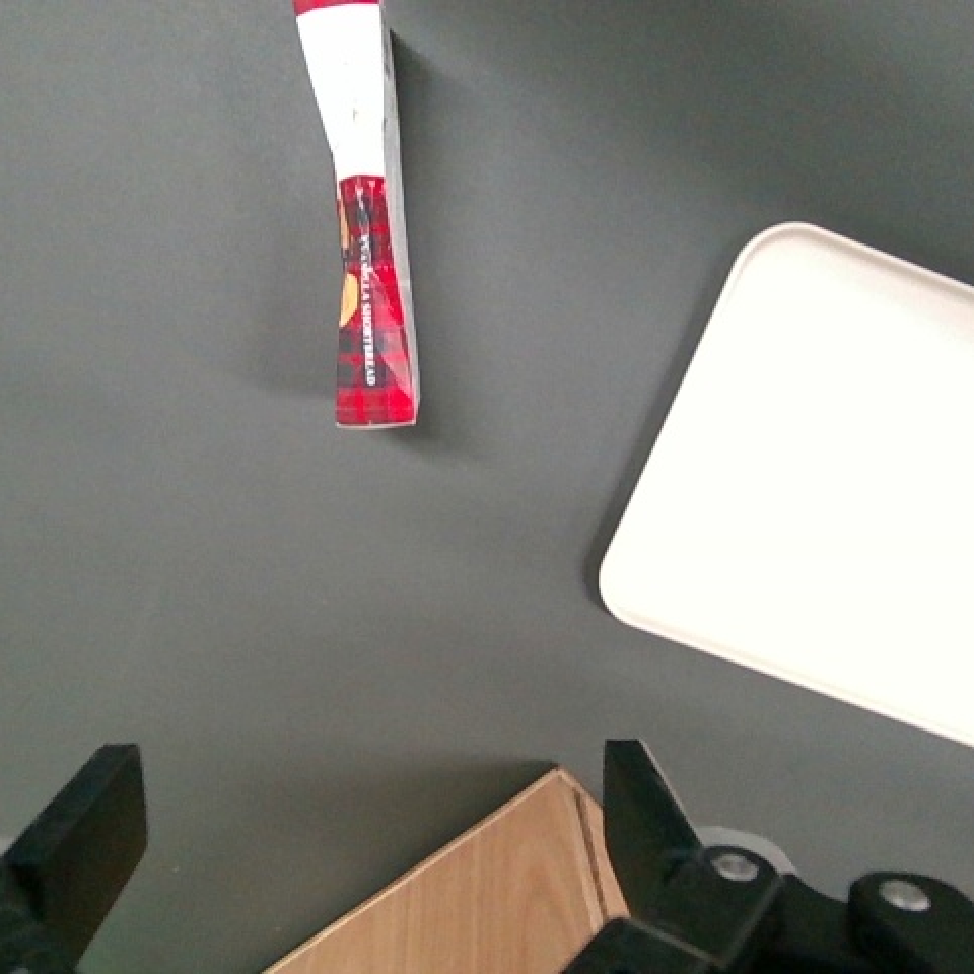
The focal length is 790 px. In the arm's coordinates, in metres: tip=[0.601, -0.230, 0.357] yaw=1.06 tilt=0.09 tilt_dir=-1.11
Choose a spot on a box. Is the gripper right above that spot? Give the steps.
Box: at (360, 226)
Where the gripper would land: (431, 449)
Gap right in the image ≈ -0.028 m
Gap up in the image ≈ 0.125 m
Image right, in the arm's axes = (cos(yaw), sin(yaw)) = (cos(1.06), sin(1.06)) = (0.489, 0.872)
Image up, in the arm's axes = (-sin(yaw), cos(yaw)) = (-0.872, 0.489)
Move = gap right · image right + gap up · image up = -0.028 · (0.489, 0.872) + 0.125 · (-0.872, 0.489) = (-0.123, 0.037) m
New position = tip + move = (0.601, -0.230) + (-0.123, 0.037) = (0.478, -0.193) m
Distance to move = √((-0.123)² + 0.037²) = 0.128 m
Lined up (within 0.02 m)? 0.128 ≥ 0.02, so no
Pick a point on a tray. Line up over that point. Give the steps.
Tray: at (867, 488)
Where the gripper would land: (431, 449)
Gap right in the image ≈ 0.274 m
Gap up in the image ≈ -0.023 m
Image right, in the arm's axes = (cos(yaw), sin(yaw)) = (cos(1.06), sin(1.06)) = (0.489, 0.872)
Image up, in the arm's axes = (-sin(yaw), cos(yaw)) = (-0.872, 0.489)
Move = gap right · image right + gap up · image up = 0.274 · (0.489, 0.872) + (-0.023) · (-0.872, 0.489) = (0.154, 0.228) m
New position = tip + move = (0.601, -0.230) + (0.154, 0.228) = (0.755, -0.002) m
Distance to move = √(0.154² + 0.228²) = 0.275 m
Lined up before the move (within 0.02 m)? 0.275 ≥ 0.02, so no
